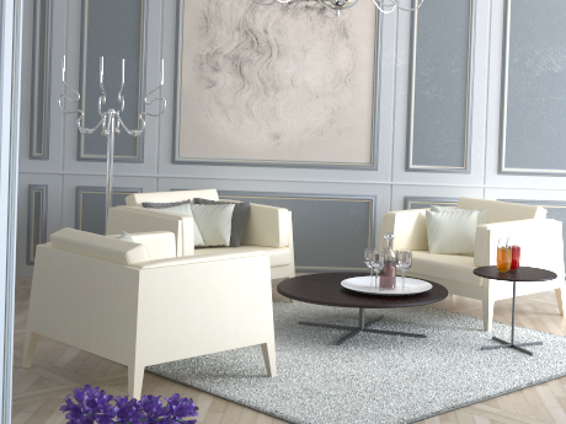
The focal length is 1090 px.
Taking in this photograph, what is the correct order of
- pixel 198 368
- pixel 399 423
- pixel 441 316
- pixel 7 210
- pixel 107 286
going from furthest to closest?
1. pixel 441 316
2. pixel 198 368
3. pixel 107 286
4. pixel 399 423
5. pixel 7 210

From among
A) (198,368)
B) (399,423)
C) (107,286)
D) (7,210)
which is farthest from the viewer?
(198,368)

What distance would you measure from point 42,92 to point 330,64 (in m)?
1.80

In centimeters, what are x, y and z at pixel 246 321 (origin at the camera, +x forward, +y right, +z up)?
(472, -15, -46)

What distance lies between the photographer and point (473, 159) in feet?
22.4

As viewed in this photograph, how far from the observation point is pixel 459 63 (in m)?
6.76

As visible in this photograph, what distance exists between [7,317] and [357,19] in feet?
12.3

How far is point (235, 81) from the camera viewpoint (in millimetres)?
6871

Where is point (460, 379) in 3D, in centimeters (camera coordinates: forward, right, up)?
(483, 78, -73)

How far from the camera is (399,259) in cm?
553

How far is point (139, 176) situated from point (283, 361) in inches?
90.1

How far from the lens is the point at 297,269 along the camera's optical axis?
22.9 ft

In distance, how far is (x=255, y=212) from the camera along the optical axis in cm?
642

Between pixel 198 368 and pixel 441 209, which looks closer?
pixel 198 368

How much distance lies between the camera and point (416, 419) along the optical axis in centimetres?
427

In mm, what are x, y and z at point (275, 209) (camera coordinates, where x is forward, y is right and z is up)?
(6293, -43, 16)

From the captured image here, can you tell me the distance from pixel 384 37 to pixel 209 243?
5.58 ft

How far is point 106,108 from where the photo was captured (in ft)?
22.8

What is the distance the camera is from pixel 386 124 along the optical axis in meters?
6.84

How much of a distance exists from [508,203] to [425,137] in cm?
79

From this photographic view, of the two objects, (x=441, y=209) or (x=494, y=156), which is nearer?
(x=441, y=209)

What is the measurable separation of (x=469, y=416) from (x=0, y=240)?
1943 mm
